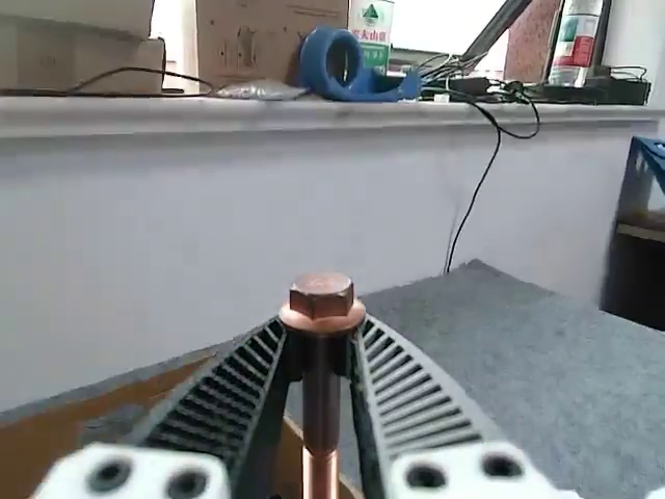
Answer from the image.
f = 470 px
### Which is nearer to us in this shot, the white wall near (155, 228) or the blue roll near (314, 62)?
white wall

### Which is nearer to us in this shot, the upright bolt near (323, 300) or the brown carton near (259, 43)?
upright bolt

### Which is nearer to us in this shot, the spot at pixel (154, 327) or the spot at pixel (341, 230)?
spot at pixel (154, 327)

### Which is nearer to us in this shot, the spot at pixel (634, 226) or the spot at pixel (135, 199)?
spot at pixel (135, 199)

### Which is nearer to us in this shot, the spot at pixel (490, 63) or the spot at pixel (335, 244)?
spot at pixel (335, 244)

